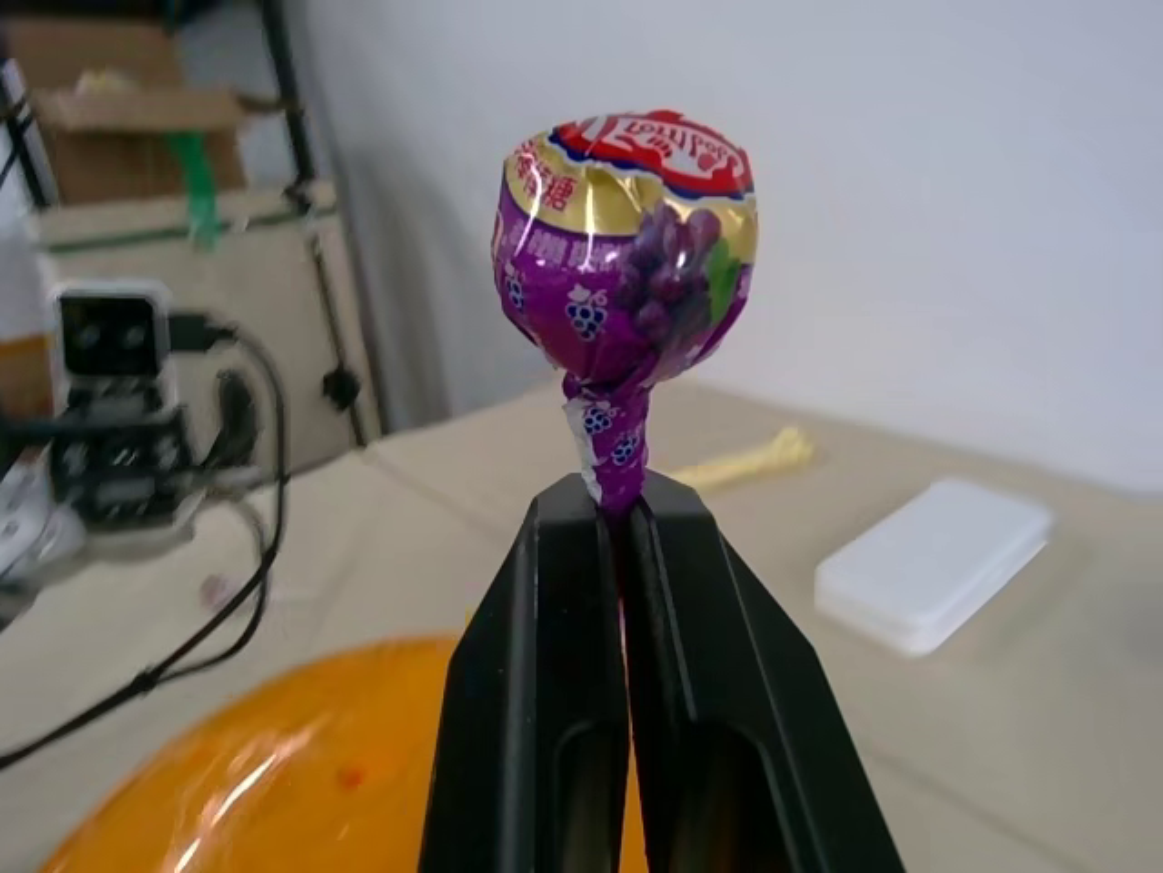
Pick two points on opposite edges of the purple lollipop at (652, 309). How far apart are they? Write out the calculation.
Physical span ≈ 2.5 cm
Edge pixels: (512, 324), (745, 300)
Span in the image = sqrt((745 - 512)^2 + (324 - 300)^2) = 234 px
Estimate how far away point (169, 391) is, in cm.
32.1
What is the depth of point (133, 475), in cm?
30.5
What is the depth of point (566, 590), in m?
0.07
